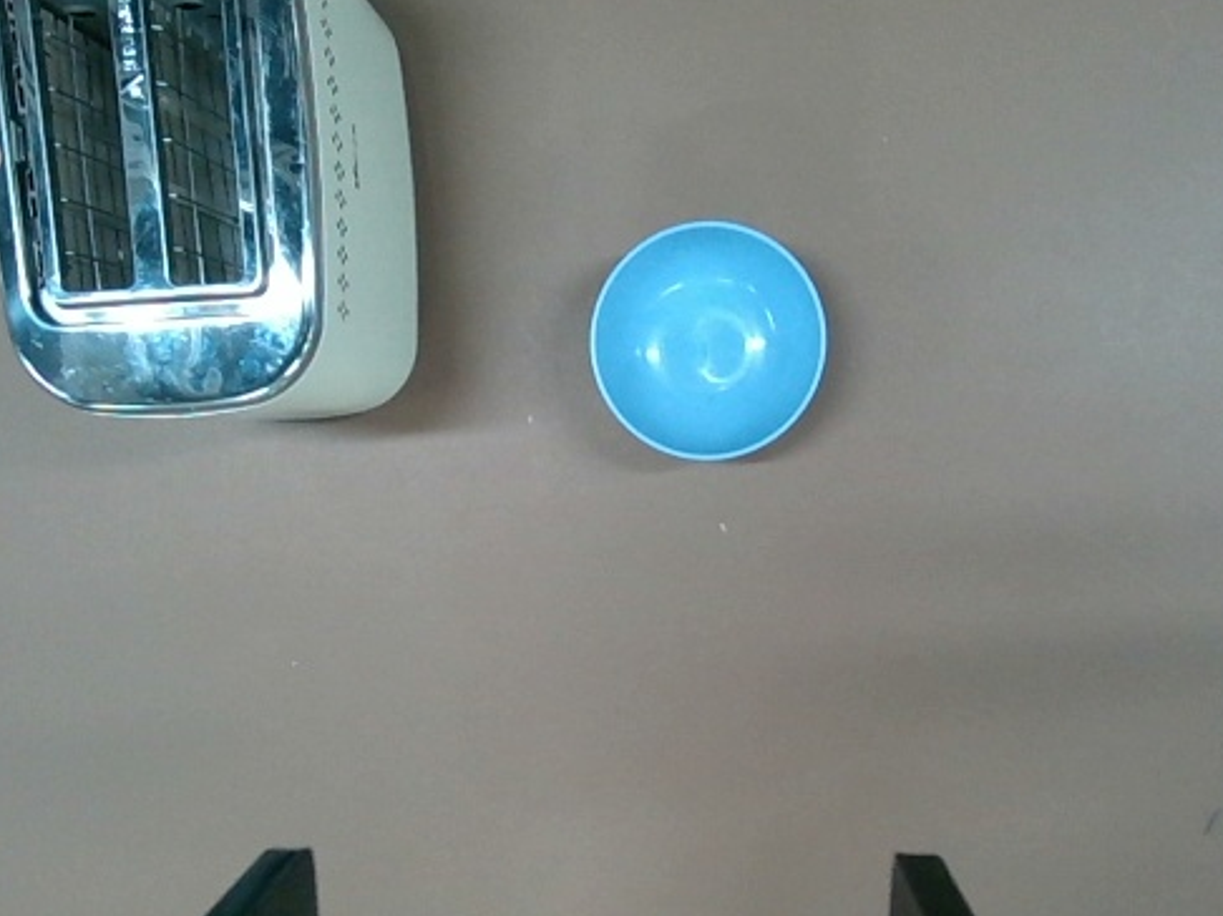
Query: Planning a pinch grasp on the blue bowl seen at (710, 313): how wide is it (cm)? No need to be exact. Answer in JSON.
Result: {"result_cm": 14}
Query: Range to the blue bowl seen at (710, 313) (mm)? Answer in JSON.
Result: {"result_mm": 585}
